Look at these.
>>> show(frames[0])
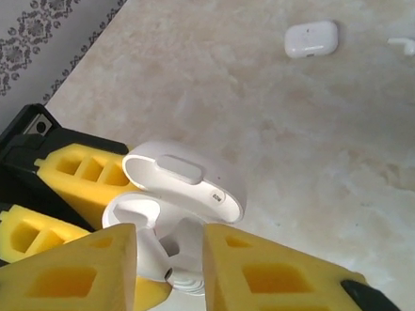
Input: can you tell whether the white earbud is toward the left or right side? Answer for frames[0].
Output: Right.
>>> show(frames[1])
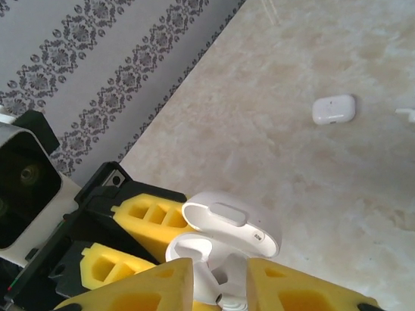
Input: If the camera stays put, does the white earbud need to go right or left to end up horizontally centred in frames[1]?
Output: Left.
